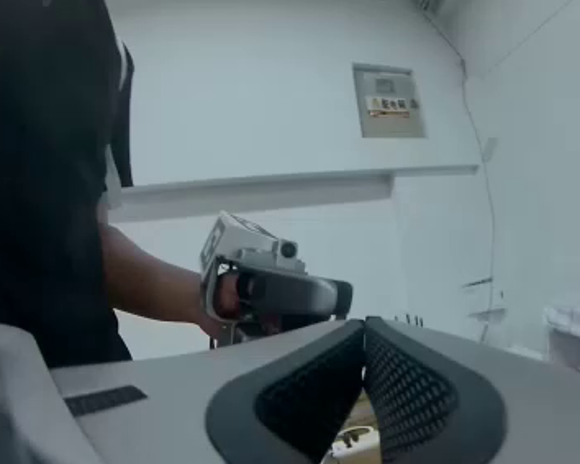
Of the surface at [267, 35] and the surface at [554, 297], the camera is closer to the surface at [554, 297].
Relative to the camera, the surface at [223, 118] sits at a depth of 1.35 m.
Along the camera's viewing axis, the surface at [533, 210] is 1.00 m out.
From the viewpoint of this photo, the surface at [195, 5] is 1.40 m away.
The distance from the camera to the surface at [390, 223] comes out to 1.43 m.
